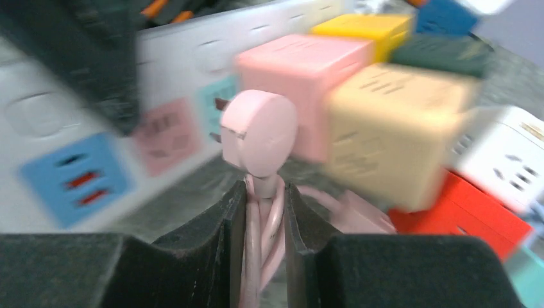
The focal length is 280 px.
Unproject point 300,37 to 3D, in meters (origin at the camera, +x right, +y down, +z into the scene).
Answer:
(0.016, -0.078, 0.189)

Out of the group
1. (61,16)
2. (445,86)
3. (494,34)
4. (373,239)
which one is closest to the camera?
(373,239)

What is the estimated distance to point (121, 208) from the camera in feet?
0.460

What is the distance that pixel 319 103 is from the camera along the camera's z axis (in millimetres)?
142

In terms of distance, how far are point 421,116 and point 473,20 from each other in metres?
0.242

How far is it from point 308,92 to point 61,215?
125mm

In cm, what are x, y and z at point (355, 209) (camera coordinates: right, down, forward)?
(5.9, 4.3, 20.9)

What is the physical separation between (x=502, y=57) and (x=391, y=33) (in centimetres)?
40.5

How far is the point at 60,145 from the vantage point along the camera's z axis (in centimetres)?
11.2

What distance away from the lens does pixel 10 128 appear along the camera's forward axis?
0.099 m

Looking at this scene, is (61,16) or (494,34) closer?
(61,16)

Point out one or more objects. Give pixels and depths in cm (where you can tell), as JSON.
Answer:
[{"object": "round pink plug", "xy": [260, 131], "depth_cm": 10.9}, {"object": "pink cable", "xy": [262, 219]}]

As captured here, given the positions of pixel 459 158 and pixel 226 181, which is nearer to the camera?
pixel 459 158

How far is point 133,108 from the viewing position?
0.385 ft

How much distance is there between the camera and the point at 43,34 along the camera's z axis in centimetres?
9.3

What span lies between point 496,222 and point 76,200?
0.246 meters

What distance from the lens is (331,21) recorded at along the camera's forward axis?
0.738 ft

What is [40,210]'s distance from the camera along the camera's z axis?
11.2cm
